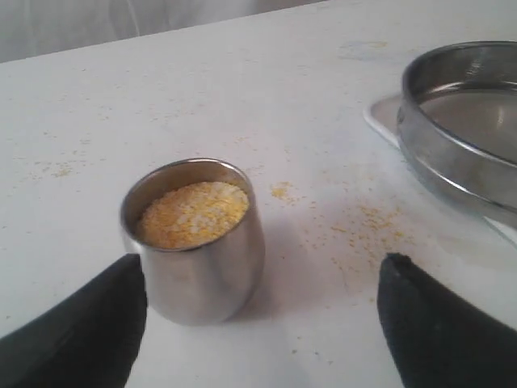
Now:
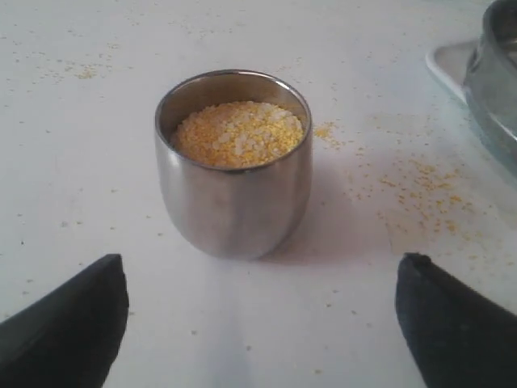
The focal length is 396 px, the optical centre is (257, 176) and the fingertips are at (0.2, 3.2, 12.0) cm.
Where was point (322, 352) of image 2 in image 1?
out of view
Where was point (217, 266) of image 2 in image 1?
[192, 335]
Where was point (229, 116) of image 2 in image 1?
[187, 199]
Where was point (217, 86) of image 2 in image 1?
[174, 174]
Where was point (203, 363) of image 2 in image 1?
out of view
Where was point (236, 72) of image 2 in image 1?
[188, 161]
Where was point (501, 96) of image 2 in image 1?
[423, 142]
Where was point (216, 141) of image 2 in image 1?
[175, 223]
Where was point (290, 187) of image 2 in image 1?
[243, 253]
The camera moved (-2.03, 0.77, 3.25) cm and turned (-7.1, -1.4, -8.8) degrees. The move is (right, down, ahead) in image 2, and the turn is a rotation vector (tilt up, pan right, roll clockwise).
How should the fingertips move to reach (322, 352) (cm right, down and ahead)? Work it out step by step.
Match in image 1: out of view, so can't triangulate
Depth by eye ≈ 17.6 cm
Right of the camera = (x − centre x) × depth / focal length = (322 − 257) × 17.6 / 396 = 2.9 cm
Down from the camera = (y − centre y) × depth / focal length = (352 − 176) × 17.6 / 396 = 7.8 cm
From the fingertips = (right, down, depth) − fingertips = (2.9, 7.8, 17.6) − (0.2, 3.2, 12.0) = (2.7, 4.6, 5.6) cm
Between the fingers? no
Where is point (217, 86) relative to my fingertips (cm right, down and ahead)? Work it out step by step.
Match in image 1: (174, 174)
Lens distortion: small
Without the rotation = (174, 174) rotated by (7.1, 1.4, 8.8) degrees = (188, 113)
Disparity in x = 188 − 217 = -29 px
Pixels from centre = 188 − 257 = -69 px
Depth = (focal length × move right − pixels from centre × move ahead) / disparity = (396 × (-2.03) − (-69) × 3.25) / (-29) = (-803.88 − (-224.25)) / (-29) = -579.63 / (-29) = 20.0 cm
Right of the camera = (x − centre x) × depth / focal length = (217 − 257) × 20.0 / 396 = -2.0 cm
Down from the camera = (y − centre y) × depth / focal length = (86 − 176) × 20.0 / 396 = -4.5 cm
From the fingertips = (right, down, depth) − fingertips = (-2.0, -4.5, 20.0) − (0.2, 3.2, 12.0) = (-2.2, -7.7, 8.0) cm
Between the fingers? no
